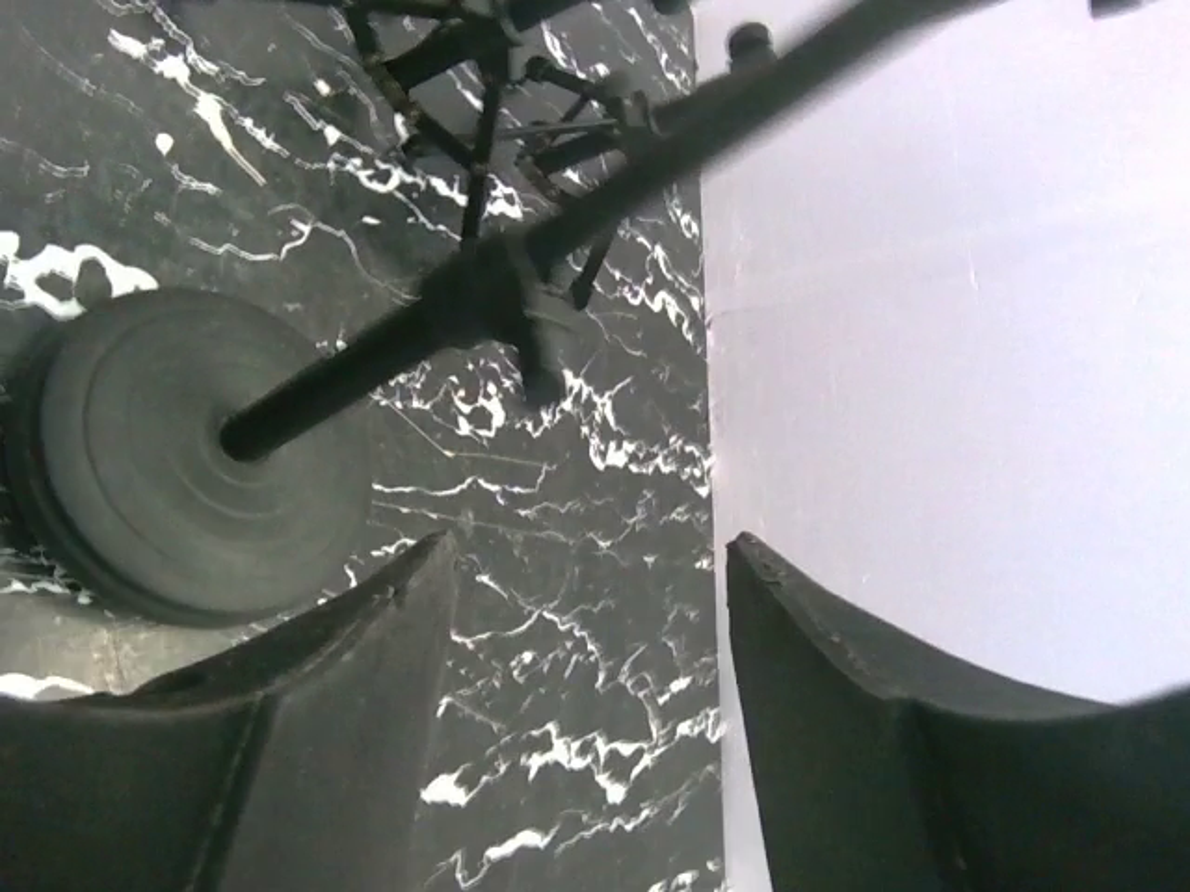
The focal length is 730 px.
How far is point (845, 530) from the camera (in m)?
0.613
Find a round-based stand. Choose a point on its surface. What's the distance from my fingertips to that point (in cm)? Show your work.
Where the fingertips would meet: at (588, 550), depth ≈ 14.9 cm
Round-based stand: at (183, 534), depth ≈ 21.0 cm
Ahead = object depth − fingertip depth = 21.0 − 14.9 = 6.1 cm
Right of the fingertips ≈ -11.8 cm
Down from the fingertips ≈ 0.4 cm
Straight-line distance = √(ahead² + right² + down²) = √(6.1² + (-11.8)² + 0.4²) = 13.3 cm
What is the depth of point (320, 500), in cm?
25.4
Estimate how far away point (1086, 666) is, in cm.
51.4
